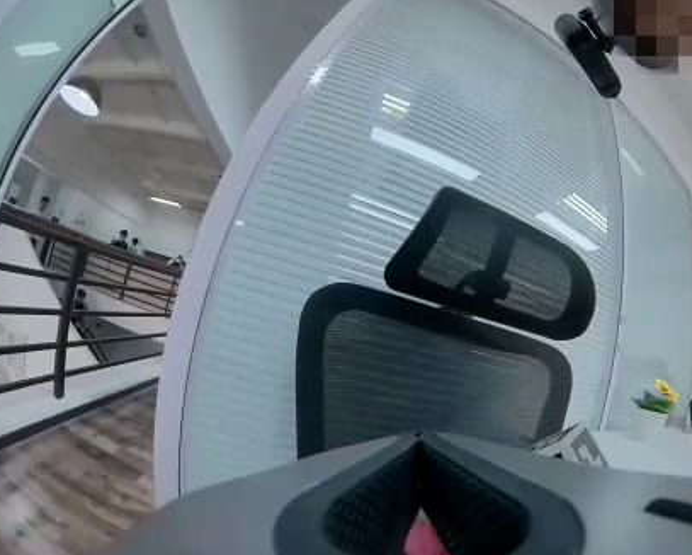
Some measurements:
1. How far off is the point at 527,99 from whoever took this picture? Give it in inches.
approximately 24.3 inches
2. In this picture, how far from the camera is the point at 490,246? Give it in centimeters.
approximately 35.2 centimeters
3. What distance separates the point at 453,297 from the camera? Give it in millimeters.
approximately 354 millimeters
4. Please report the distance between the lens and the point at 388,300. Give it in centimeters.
approximately 39.1 centimeters
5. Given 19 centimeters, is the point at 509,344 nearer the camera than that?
nope
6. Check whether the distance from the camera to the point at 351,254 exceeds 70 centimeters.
nope
